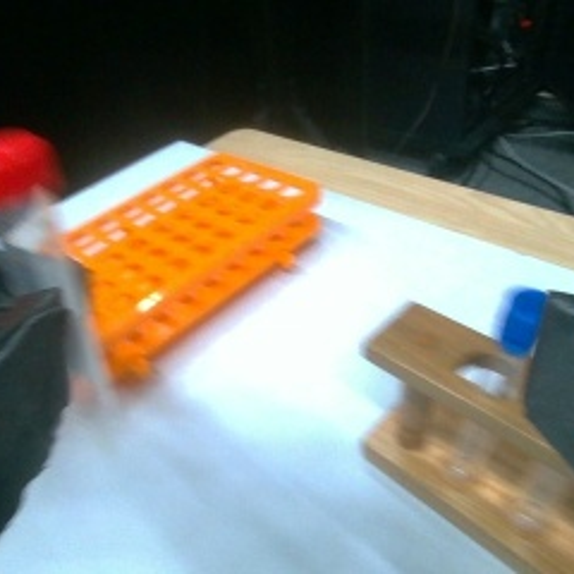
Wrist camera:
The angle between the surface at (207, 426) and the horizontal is 0 deg.
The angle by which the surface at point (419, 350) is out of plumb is 88 deg.
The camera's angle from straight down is 51 deg.
